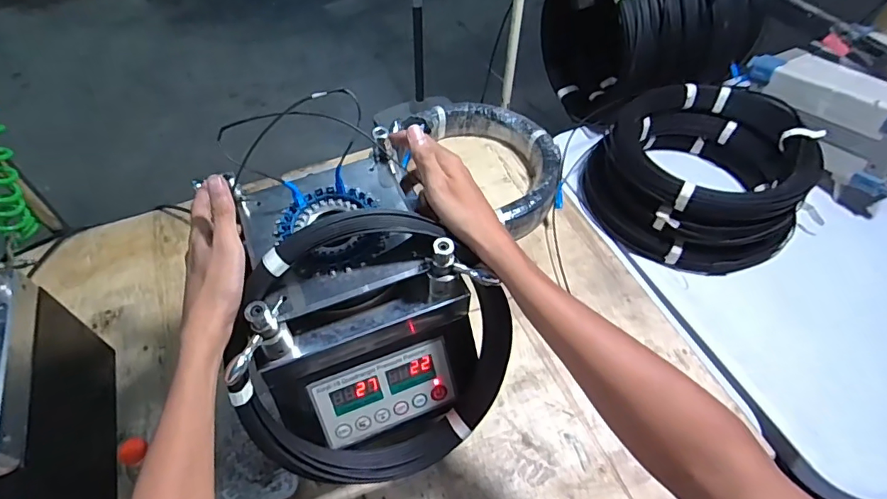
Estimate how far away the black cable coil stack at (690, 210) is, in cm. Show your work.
Opposite edges: (580, 177), (821, 177)
True size ≈ 40.6 cm
Apparent size = 821 − 580 = 241 px
Focal length ≈ 490 px
Distance from the camera = focal length × true size ÷ apparent size = 490 × 40.6 ÷ 241 = 82.5 cm
